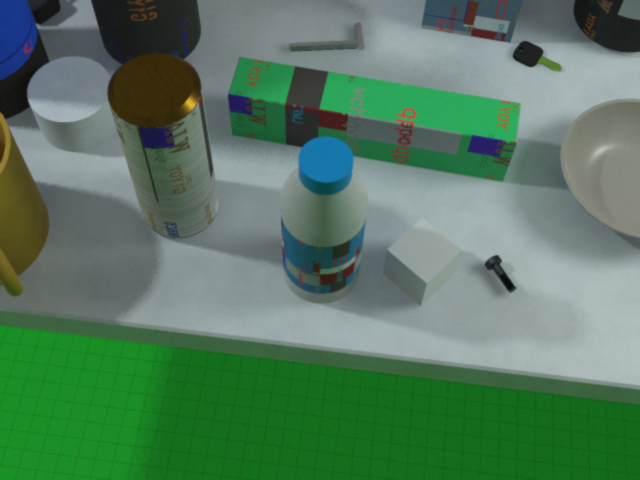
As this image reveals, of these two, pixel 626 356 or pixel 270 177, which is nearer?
pixel 626 356

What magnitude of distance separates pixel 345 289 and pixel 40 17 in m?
0.326

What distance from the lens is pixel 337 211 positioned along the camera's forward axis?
19.95 inches

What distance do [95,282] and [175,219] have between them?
0.069 meters

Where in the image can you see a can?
(165,142)

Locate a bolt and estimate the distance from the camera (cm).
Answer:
(500, 272), 59.8 cm

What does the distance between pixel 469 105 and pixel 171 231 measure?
0.716 ft

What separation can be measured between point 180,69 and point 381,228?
185 millimetres

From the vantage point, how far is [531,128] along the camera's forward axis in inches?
26.22

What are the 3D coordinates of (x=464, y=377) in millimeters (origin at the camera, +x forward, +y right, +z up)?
(591, 94, -90)

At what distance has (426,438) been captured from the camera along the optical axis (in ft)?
4.444

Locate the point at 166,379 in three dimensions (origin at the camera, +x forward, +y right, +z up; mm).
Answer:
(1392, -236, -214)

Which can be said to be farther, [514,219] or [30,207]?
[514,219]

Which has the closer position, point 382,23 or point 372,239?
point 372,239

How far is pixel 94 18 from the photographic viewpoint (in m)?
0.709

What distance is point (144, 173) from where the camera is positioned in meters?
0.546

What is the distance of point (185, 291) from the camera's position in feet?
1.957

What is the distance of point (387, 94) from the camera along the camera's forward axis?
61.8 cm

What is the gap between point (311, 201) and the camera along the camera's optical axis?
1.651ft
